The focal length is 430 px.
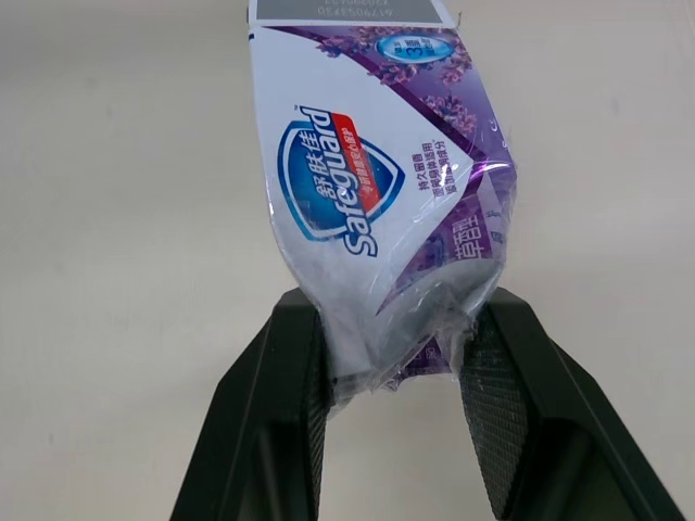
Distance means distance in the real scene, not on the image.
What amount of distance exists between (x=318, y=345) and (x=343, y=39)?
0.082m

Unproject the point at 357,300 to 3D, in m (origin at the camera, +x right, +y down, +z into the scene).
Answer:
(0.002, 0.007, 0.076)

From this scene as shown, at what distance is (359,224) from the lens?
83 mm

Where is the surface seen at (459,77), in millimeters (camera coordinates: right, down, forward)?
(27, -45, 104)

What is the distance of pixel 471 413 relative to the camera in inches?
3.27

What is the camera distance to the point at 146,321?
0.132 meters

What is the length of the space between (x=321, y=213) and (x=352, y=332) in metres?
0.024

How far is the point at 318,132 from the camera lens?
93 millimetres

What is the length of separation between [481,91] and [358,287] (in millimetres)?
60

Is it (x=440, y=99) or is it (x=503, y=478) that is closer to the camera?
(x=503, y=478)

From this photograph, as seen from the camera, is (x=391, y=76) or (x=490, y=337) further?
(x=391, y=76)

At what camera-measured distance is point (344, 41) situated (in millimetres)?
109

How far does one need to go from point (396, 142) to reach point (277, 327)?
0.163ft

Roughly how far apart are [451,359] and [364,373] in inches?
0.76

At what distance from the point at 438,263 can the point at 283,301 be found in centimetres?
3.0

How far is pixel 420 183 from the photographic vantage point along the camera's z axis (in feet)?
0.290

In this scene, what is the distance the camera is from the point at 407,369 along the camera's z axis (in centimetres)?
8.2

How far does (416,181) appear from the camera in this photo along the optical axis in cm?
8.9

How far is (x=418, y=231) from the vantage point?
0.082 m

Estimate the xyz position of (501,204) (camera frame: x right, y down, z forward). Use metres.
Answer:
(0.032, -0.012, 0.088)
